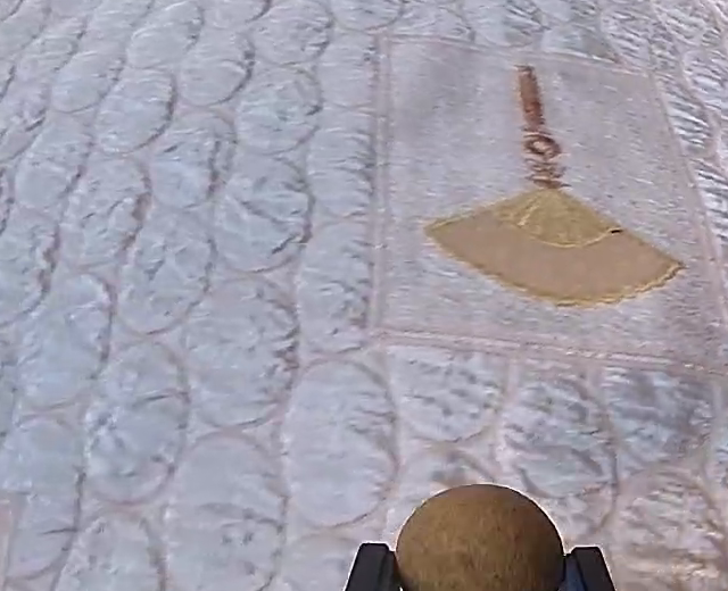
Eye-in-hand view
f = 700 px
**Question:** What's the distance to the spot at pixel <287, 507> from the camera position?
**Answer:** 6.4 inches

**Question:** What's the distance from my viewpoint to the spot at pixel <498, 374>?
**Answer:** 7.1 inches

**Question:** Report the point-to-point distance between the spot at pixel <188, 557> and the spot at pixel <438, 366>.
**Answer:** 3.2 inches

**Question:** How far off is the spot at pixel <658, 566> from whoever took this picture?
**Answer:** 5.9 inches

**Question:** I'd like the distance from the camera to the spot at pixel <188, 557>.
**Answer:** 6.2 inches

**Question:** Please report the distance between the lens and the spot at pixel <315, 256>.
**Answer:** 8.0 inches

